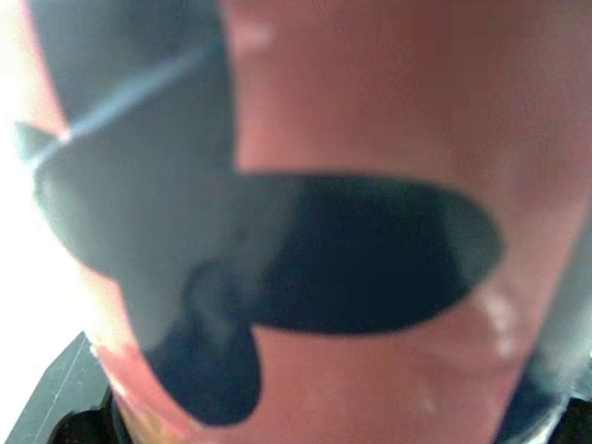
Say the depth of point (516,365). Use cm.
5.6 cm.

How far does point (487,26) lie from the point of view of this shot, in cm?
3.8 cm.

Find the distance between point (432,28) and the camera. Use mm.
37 mm.

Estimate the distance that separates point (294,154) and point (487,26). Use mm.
20 mm.

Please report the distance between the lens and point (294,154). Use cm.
4.1 cm.

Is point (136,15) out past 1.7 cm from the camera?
Yes.

